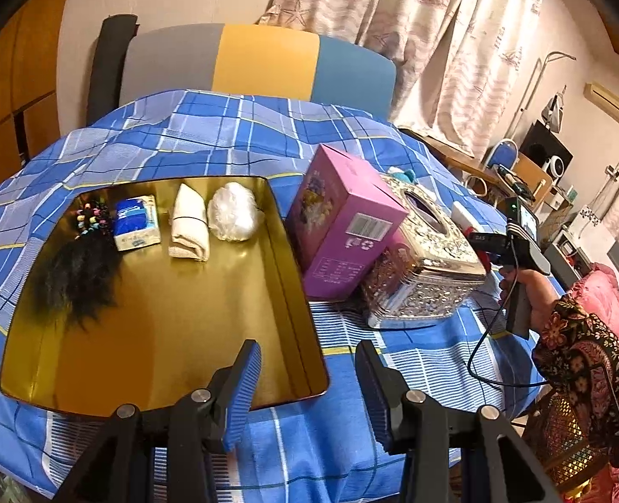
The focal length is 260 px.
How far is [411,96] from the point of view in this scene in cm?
113.8

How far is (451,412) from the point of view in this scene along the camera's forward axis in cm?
6.4

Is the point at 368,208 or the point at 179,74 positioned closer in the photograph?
the point at 368,208

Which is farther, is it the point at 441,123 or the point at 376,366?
the point at 441,123

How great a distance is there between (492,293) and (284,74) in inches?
38.24

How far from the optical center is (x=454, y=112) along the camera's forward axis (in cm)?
118.6

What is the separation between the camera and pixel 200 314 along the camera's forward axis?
8.86 inches

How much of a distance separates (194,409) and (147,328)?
0.18 m

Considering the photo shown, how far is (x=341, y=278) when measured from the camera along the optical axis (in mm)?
241

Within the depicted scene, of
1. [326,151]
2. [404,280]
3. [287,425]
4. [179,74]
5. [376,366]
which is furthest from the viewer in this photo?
[179,74]

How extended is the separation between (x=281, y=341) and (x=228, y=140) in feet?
1.69

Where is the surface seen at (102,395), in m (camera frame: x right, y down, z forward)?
(-0.174, 0.114, 0.140)

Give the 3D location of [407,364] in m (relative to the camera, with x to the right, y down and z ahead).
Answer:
(0.097, 0.109, 0.228)

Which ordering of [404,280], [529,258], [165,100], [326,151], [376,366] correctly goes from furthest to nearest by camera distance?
[165,100]
[529,258]
[326,151]
[404,280]
[376,366]

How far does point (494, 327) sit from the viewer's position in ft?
1.01

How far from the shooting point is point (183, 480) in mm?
37

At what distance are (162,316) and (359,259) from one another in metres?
0.19

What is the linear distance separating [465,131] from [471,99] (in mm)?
219

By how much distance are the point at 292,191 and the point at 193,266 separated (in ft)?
0.70

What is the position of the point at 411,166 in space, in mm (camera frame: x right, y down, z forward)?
(282, -241, 660)

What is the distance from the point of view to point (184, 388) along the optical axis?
0.17m

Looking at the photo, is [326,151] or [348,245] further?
[326,151]

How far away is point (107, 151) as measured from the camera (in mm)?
410
